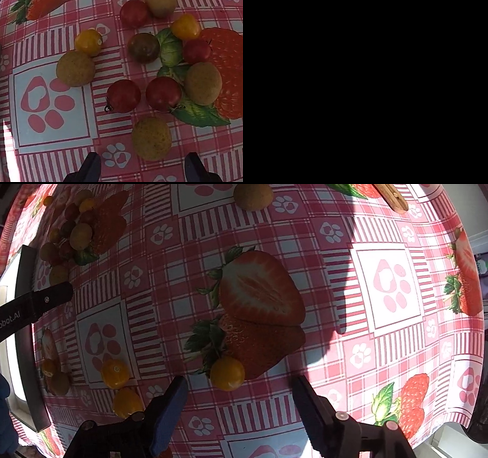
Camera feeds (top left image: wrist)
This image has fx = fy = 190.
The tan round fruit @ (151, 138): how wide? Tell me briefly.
I'd say 1.0 inches.
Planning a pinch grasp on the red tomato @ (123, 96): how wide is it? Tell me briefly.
Approximately 0.9 inches.
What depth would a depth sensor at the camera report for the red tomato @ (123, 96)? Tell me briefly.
That's 4.5 inches.
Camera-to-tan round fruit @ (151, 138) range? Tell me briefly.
4.6 inches or so.
